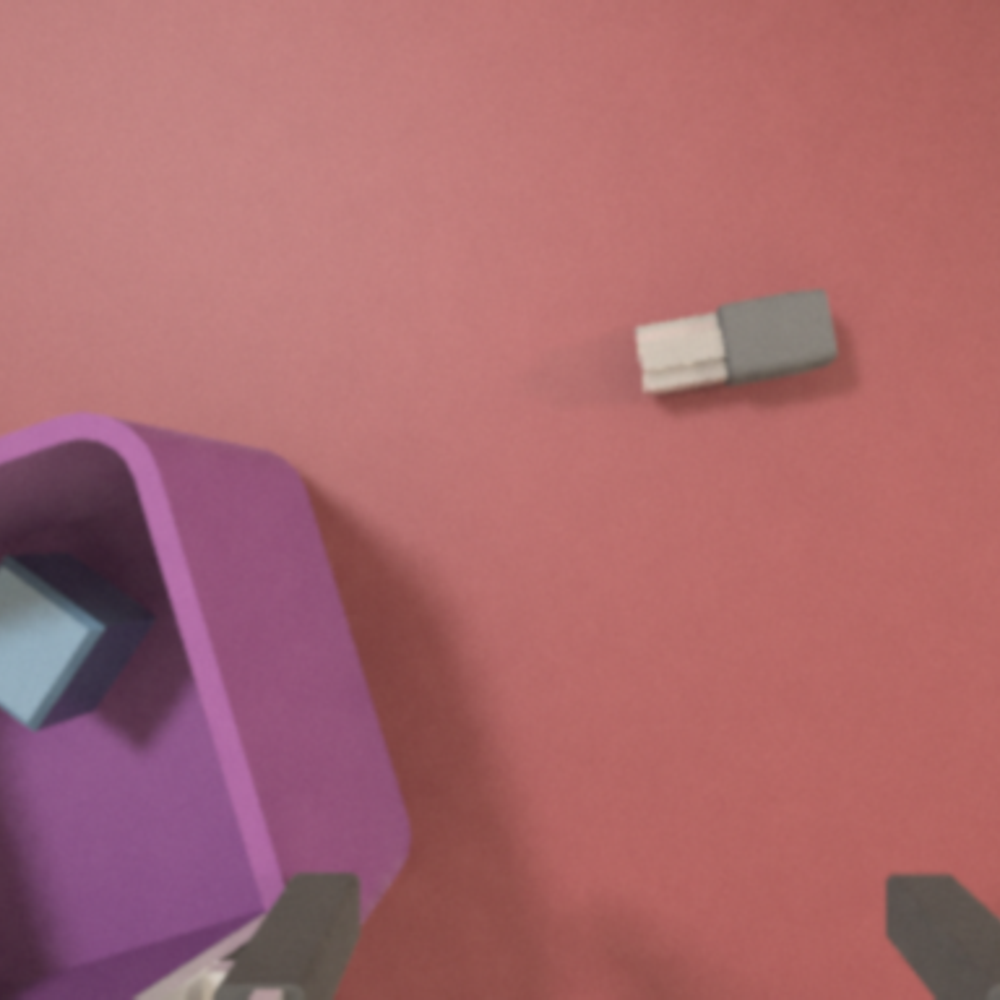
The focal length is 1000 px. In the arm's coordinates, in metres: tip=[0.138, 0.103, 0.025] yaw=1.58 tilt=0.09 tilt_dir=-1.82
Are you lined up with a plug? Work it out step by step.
Plug: at (740, 342)
Going straight down, the gripper lands at: (627, 786)
Error right in the image ~ 0.020 m
Error up in the image ~ 0.082 m
Image right, in the arm's axes = (cos(yaw), sin(yaw)) = (cos(1.58), sin(1.58)) = (-0.009, 1.000)
Image up, in the arm's axes = (-sin(yaw), cos(yaw)) = (-1.000, -0.009)
Move = error right * image right + error up * image up = 0.020 * (-0.009, 1.000) + 0.082 * (-1.000, -0.009) = (-0.082, 0.019) m
Target = tip + move = (0.138, 0.103) + (-0.082, 0.019) = (0.056, 0.122) m
Length of the move = sqrt((-0.082)**2 + 0.019**2) = 0.084 m
Lined up (within 0.02 m)? 0.084 >= 0.02, so no
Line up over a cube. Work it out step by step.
Cube: at (48, 639)
Going straight down, the gripper lands at: (627, 786)
Error right in the image ~ -0.101 m
Error up in the image ~ 0.030 m
Image right, in the arm's axes = (cos(yaw), sin(yaw)) = (cos(1.58), sin(1.58)) = (-0.009, 1.000)
Image up, in the arm's axes = (-sin(yaw), cos(yaw)) = (-1.000, -0.009)
Move = error right * image right + error up * image up = -0.101 * (-0.009, 1.000) + 0.030 * (-1.000, -0.009) = (-0.029, -0.101) m
Target = tip + move = (0.138, 0.103) + (-0.029, -0.101) = (0.109, 0.002) m
Length of the move = sqrt((-0.029)**2 + (-0.101)**2) = 0.105 m
Already lined up (within 0.02 m)? 0.105 >= 0.02, so no
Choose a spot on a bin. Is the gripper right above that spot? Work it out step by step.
Bin: at (134, 782)
Going straight down, the gripper lands at: (627, 786)
Error right in the image ~ -0.096 m
Error up in the image ~ -0.001 m
Image right, in the arm's axes = (cos(yaw), sin(yaw)) = (cos(1.58), sin(1.58)) = (-0.009, 1.000)
Image up, in the arm's axes = (-sin(yaw), cos(yaw)) = (-1.000, -0.009)
Move = error right * image right + error up * image up = -0.096 * (-0.009, 1.000) + (-0.001) * (-1.000, -0.009) = (0.002, -0.096) m
Target = tip + move = (0.138, 0.103) + (0.002, -0.096) = (0.140, 0.007) m
Length of the move = sqrt(0.002**2 + (-0.096)**2) = 0.096 m
Lined up (within 0.02 m)? 0.096 >= 0.02, so no
